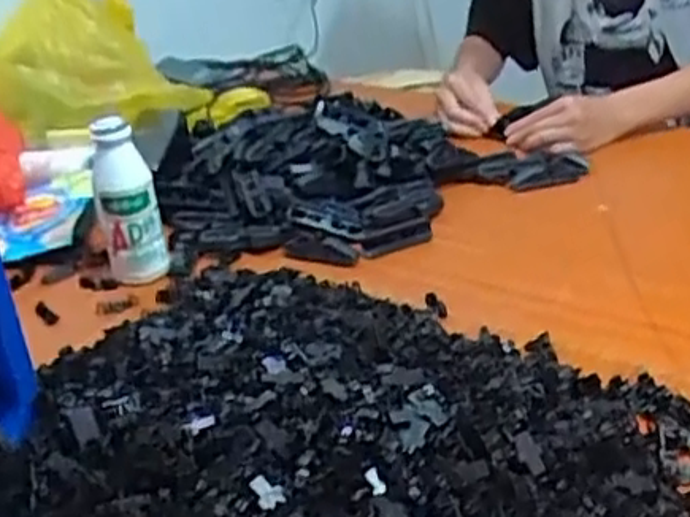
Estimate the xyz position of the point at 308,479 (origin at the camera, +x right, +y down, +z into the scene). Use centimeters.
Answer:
(-1.9, 11.6, 49.0)

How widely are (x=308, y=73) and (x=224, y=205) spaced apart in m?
0.601

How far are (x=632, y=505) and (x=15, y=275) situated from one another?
2.034 feet

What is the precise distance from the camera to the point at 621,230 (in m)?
0.876

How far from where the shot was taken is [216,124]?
1203 mm

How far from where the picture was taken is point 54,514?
49.3 cm

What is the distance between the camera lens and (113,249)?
2.754 ft

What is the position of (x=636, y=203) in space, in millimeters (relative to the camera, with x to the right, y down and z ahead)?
(294, -55, 929)

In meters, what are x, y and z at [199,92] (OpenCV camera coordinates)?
(-0.190, -0.216, 1.224)

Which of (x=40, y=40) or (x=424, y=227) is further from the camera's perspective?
(x=40, y=40)

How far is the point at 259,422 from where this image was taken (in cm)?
53.3

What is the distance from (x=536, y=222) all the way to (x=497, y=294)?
0.587ft

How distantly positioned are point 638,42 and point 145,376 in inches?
40.72

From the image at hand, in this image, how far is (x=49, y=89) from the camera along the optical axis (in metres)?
1.153

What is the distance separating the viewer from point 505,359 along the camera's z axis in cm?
63.5

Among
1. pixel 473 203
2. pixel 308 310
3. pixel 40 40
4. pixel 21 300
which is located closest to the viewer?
pixel 308 310

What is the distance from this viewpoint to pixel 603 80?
1.386m

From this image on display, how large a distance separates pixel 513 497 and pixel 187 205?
547mm

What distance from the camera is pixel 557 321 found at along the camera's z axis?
2.379 ft

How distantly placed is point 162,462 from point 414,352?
0.178m

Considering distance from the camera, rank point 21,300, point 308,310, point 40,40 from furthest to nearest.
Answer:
point 40,40, point 21,300, point 308,310

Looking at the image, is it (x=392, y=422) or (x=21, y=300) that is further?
(x=21, y=300)

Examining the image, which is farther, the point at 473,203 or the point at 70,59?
the point at 70,59
